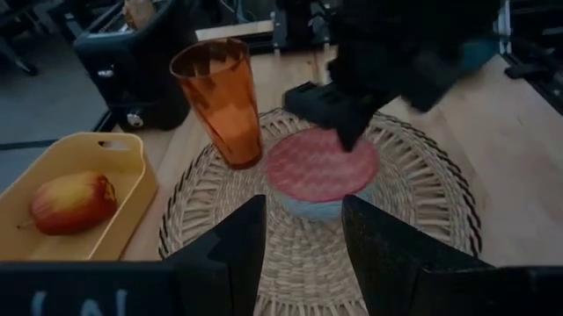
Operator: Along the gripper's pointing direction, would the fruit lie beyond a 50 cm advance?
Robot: no
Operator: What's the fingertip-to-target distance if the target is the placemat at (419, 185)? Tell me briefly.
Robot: roughly 28.9 cm
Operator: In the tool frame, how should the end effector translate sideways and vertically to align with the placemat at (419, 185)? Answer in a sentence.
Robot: It's 15.7 cm to the right and 9.3 cm down.
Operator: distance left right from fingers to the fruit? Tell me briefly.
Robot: Should be 26.4 cm to the left.
